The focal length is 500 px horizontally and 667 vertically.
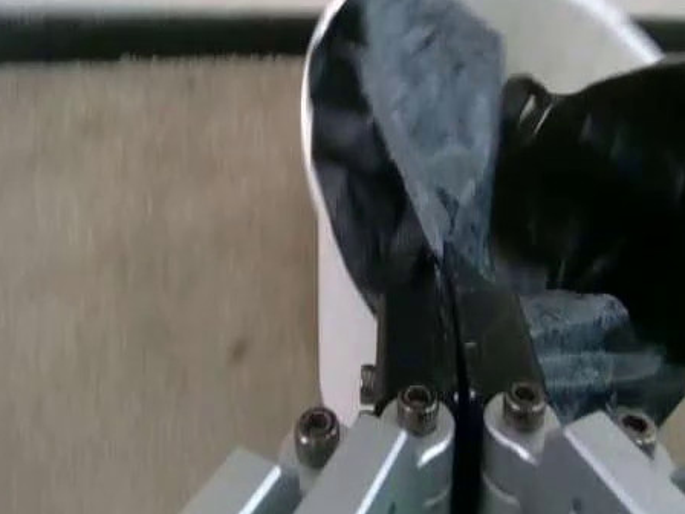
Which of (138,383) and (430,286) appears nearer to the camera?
(430,286)

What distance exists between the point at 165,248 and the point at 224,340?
0.334 feet

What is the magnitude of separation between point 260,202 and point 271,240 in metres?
0.041

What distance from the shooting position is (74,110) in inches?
23.39

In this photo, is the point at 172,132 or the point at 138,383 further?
the point at 172,132

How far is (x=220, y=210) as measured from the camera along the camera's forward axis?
56.1cm

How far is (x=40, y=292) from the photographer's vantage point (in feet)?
1.637

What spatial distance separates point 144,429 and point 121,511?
5.4 cm

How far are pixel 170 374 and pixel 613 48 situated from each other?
426 millimetres

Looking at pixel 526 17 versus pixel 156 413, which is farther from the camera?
pixel 156 413

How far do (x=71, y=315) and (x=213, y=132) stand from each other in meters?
0.215

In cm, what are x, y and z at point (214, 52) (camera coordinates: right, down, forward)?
(-15.6, -19.0, 63.8)

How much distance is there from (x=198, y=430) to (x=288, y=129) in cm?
29.5

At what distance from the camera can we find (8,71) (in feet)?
1.984

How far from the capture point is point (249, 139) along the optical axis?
0.606m

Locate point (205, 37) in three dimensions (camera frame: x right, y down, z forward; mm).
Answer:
(-163, -199, 623)

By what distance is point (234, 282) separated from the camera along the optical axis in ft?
1.728

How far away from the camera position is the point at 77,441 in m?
0.444

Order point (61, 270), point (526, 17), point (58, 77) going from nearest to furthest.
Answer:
1. point (526, 17)
2. point (61, 270)
3. point (58, 77)

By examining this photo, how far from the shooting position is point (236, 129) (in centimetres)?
61.0

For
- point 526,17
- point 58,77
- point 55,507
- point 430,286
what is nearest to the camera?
point 430,286

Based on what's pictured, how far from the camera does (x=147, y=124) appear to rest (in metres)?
0.598

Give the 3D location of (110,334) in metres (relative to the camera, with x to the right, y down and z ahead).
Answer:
(-0.217, 0.055, 0.489)
